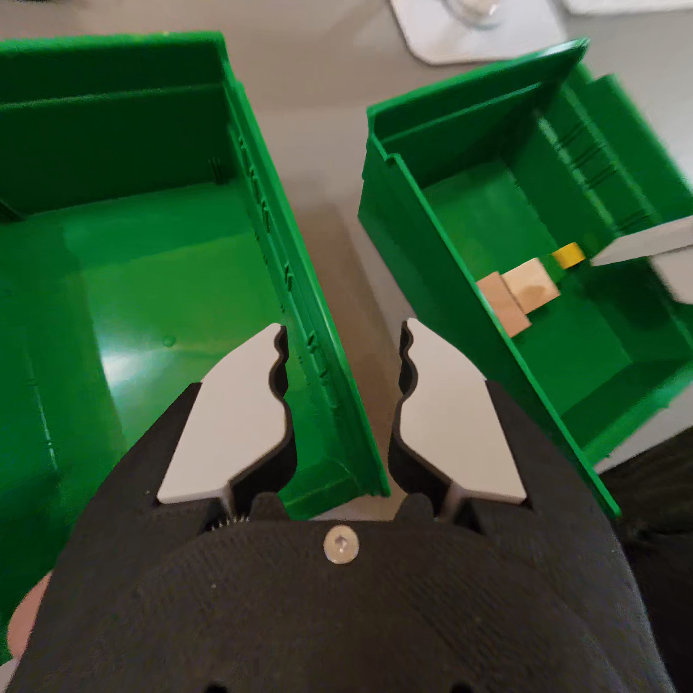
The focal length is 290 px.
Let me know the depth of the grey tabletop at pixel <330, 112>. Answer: around 299 millimeters
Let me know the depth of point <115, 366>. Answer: around 219 millimeters
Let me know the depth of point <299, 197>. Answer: around 276 millimeters
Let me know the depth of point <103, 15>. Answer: around 274 millimeters
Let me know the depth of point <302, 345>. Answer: around 214 millimeters
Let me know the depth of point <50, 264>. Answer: around 224 millimeters
